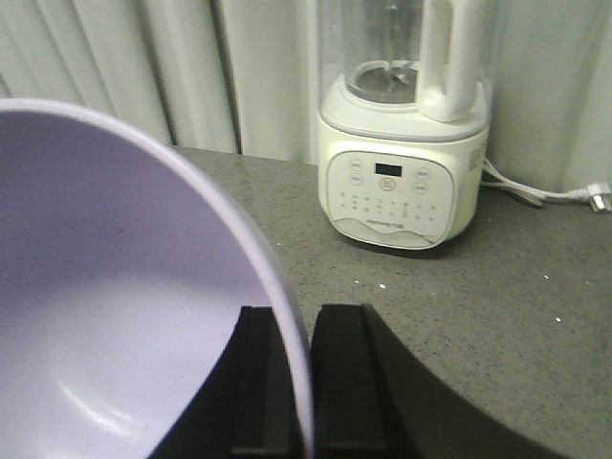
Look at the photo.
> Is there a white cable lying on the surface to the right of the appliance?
Yes, there is.
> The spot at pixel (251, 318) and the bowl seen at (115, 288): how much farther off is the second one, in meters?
About 0.058 metres
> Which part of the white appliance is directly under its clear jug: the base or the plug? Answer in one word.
Base
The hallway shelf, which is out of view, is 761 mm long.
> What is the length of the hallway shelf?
The hallway shelf is 761 mm long.
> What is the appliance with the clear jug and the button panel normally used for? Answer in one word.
Blending
